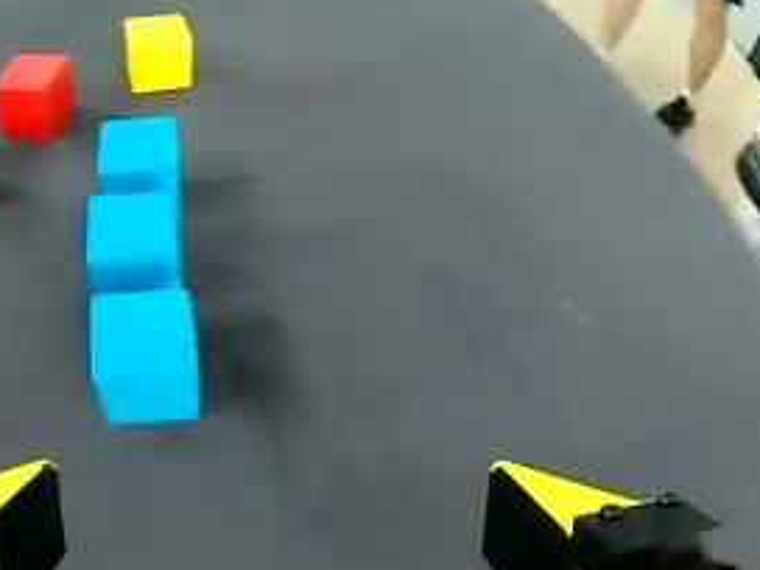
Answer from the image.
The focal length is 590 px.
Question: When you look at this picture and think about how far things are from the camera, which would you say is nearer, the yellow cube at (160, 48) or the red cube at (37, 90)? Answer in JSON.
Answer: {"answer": "red cube"}

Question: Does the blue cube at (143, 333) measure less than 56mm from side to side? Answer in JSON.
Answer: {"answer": true}

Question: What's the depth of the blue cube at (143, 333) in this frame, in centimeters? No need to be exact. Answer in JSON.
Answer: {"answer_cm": 16}

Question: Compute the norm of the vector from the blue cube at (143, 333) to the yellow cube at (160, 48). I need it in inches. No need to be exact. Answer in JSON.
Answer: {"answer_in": 7}

